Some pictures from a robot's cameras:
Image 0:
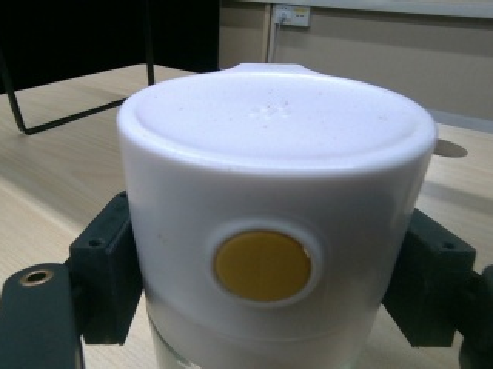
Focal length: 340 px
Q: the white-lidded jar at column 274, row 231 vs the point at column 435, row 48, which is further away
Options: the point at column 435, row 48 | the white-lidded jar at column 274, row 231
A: the point at column 435, row 48
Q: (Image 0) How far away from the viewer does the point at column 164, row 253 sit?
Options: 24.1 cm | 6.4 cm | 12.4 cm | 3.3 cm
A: 6.4 cm
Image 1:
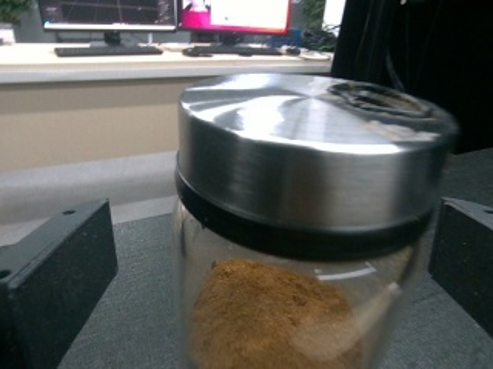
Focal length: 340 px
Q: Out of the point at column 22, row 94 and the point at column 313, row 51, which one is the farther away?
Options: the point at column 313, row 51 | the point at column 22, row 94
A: the point at column 313, row 51
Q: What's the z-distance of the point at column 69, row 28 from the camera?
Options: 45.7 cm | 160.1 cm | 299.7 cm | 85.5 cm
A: 160.1 cm
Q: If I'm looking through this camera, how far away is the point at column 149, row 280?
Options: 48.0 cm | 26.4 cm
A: 48.0 cm
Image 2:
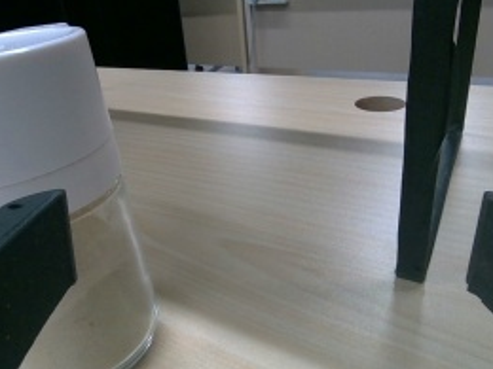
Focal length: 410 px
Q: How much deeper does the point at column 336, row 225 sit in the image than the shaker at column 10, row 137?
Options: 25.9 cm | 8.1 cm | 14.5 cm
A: 14.5 cm
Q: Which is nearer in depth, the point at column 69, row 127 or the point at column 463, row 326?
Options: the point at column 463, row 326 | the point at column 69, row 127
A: the point at column 69, row 127
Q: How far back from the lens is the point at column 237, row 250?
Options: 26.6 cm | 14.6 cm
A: 26.6 cm
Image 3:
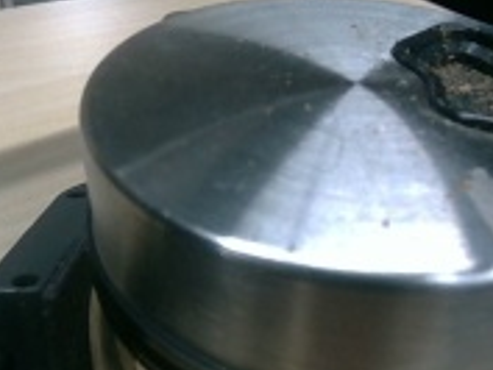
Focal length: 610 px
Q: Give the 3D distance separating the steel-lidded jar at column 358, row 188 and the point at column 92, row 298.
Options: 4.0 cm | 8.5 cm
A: 4.0 cm
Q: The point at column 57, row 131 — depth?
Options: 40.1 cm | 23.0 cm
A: 40.1 cm
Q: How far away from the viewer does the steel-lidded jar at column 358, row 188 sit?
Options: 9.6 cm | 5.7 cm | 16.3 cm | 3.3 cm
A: 5.7 cm
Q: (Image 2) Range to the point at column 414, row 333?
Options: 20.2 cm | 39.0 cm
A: 20.2 cm
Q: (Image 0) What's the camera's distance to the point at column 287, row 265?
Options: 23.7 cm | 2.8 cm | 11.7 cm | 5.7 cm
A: 5.7 cm
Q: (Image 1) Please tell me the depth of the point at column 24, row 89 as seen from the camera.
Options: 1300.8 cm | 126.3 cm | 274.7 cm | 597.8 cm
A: 126.3 cm
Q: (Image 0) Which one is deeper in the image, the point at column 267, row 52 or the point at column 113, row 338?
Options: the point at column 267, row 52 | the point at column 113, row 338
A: the point at column 267, row 52
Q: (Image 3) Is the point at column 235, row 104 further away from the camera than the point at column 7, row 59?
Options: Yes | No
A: No
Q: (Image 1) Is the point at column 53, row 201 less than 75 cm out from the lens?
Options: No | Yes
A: No
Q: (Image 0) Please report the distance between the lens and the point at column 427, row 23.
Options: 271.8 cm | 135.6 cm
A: 135.6 cm
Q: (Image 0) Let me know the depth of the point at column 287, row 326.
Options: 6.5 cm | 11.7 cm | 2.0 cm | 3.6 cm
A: 6.5 cm
